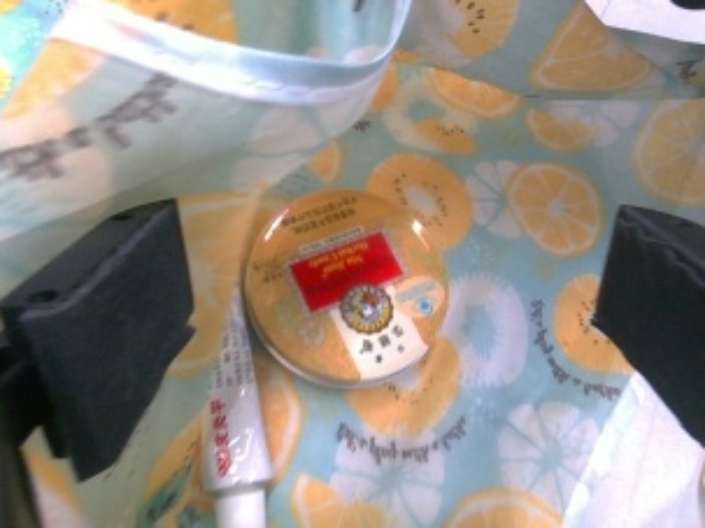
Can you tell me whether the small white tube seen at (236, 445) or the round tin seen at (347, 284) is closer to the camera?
the small white tube
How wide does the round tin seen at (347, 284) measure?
7 centimetres
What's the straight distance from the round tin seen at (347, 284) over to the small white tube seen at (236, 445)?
6 centimetres
